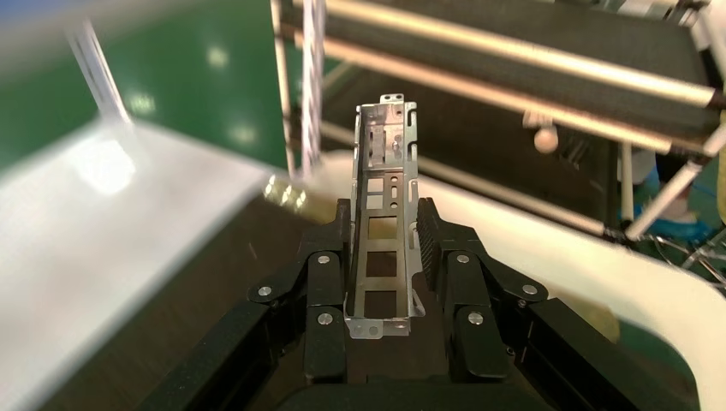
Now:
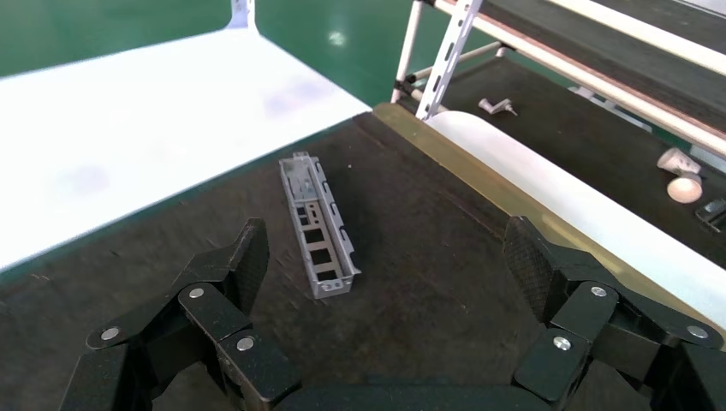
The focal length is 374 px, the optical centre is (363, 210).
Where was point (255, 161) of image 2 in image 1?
[164, 274]
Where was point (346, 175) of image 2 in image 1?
[248, 261]
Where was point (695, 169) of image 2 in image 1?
[549, 120]
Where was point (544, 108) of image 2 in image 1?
[420, 99]
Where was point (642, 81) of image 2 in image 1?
[480, 74]
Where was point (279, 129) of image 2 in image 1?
[179, 219]
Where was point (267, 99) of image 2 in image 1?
[158, 192]
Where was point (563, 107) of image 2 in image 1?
[436, 93]
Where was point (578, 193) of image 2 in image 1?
[445, 199]
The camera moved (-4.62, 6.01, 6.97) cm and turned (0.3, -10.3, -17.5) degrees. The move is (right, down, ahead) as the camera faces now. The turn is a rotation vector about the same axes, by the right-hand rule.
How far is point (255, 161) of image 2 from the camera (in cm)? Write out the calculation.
Match in image 1: (164, 274)
Lens distortion: small
Without the rotation = (164, 274) rotated by (-0.3, 10.3, 17.5) degrees = (233, 223)
Disparity in y = 223 - 161 = 62 px
Pixels from centre = 223 - 210 = 13 px
Depth = (focal length * move down - pixels from centre * move ahead) / disparity = (374 * 6.01 - 13 * 6.97) / 62 = (2247.74 - 90.61) / 62 = 2157.13 / 62 = 34.8 cm
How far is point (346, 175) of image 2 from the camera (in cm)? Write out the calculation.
Match in image 1: (248, 261)
Lens distortion: small
Without the rotation = (248, 261) rotated by (-0.3, 10.3, 17.5) degrees = (308, 235)
Disparity in y = 235 - 175 = 60 px
Pixels from centre = 235 - 210 = 25 px
Depth = (focal length * move down - pixels from centre * move ahead) / disparity = (374 * 6.01 - 25 * 6.97) / 60 = (2247.74 - 174.25) / 60 = 2073.49 / 60 = 34.6 cm
